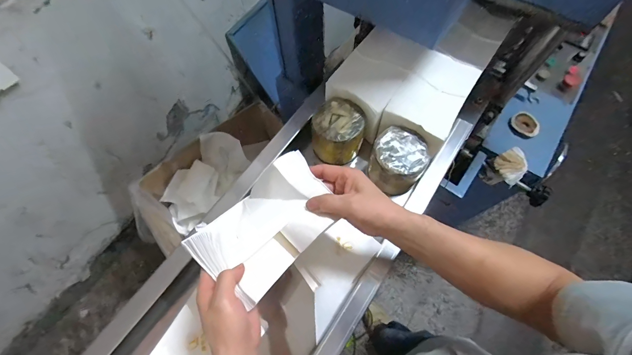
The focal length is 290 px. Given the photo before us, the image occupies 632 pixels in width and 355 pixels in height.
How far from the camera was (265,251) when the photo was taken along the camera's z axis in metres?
0.389

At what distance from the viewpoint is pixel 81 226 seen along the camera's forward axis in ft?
4.331

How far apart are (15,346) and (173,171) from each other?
122.6cm

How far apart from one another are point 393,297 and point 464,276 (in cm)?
106.2

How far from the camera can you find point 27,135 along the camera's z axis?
3.575 feet

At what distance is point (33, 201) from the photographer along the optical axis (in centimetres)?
118.4

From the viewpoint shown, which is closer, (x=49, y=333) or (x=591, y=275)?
(x=49, y=333)

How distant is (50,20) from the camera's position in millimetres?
905

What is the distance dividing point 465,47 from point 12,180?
1606 millimetres

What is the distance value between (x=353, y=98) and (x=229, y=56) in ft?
3.517

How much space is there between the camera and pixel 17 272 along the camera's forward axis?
1.167 meters

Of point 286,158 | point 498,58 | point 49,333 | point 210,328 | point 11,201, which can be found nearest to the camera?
point 210,328

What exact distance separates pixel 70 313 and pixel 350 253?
5.021ft

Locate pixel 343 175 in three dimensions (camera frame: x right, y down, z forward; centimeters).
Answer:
(3.6, -0.3, 37.4)

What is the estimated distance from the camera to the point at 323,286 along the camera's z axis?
467 millimetres

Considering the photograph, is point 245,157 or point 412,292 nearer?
point 245,157

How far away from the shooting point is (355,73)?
1.981 ft

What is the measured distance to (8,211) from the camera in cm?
112.7

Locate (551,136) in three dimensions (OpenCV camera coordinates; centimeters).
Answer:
(67.6, -11.9, 82.3)

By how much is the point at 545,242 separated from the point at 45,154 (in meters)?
2.355

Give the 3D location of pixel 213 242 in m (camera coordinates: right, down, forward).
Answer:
(-0.122, 0.078, 0.343)

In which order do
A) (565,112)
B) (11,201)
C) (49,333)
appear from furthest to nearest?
(49,333) → (11,201) → (565,112)

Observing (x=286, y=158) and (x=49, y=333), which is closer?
(x=286, y=158)
